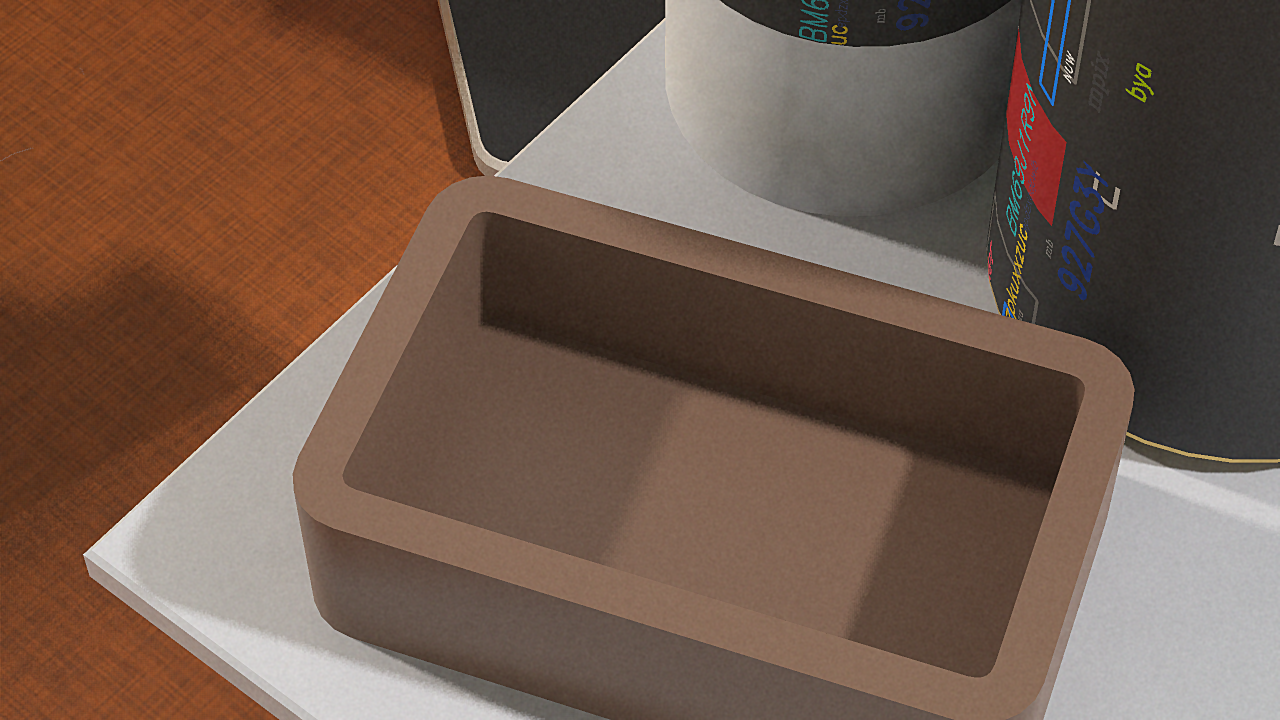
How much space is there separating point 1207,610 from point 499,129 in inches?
12.46

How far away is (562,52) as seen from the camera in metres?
0.71

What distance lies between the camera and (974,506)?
0.42 meters

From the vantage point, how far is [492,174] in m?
0.69

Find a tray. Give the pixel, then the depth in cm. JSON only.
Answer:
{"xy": [704, 475], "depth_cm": 42.8}

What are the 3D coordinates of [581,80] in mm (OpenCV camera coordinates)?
(-14, -68, 706)

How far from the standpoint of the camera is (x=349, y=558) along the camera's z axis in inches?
15.63

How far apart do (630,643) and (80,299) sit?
32.3 cm

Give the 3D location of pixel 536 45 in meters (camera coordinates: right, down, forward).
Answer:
(-0.025, -0.078, 0.713)

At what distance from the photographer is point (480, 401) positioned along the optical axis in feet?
1.43

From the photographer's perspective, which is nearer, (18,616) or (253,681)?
(253,681)

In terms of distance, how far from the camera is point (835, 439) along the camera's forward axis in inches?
16.99

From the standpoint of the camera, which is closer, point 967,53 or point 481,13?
point 967,53

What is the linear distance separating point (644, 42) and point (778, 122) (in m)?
0.04

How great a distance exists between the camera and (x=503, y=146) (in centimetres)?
69.4

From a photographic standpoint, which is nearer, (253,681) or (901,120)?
(253,681)

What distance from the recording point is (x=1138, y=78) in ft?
1.23

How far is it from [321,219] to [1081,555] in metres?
0.34
